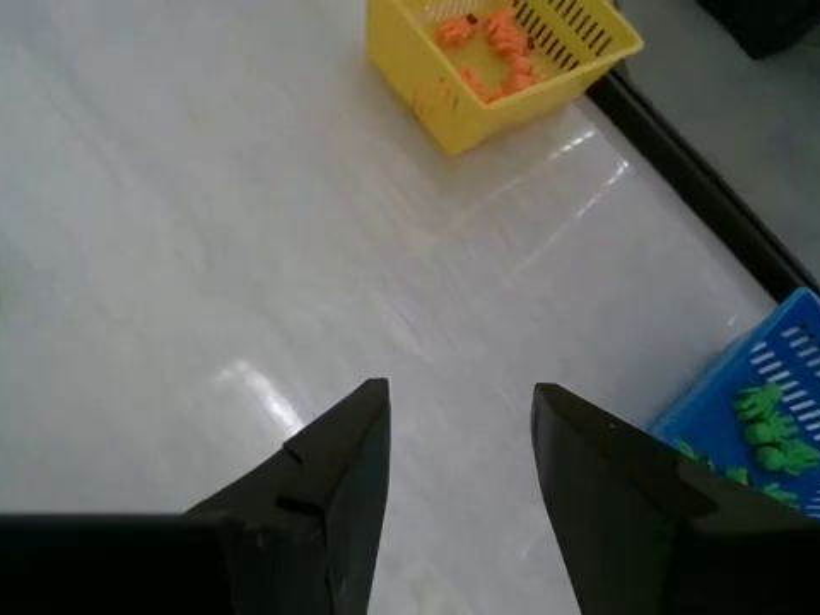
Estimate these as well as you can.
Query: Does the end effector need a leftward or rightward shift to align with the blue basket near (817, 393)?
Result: right
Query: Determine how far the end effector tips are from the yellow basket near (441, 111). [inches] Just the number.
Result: 9.7
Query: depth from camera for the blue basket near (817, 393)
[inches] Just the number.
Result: 12.7
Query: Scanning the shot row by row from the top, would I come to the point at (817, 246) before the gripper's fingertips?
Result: yes
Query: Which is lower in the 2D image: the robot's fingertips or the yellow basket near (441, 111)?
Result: the robot's fingertips
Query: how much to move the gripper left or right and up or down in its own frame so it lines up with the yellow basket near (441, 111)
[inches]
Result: right 0.3; up 2.0
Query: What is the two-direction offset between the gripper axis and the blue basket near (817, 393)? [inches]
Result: right 9.0; down 4.1
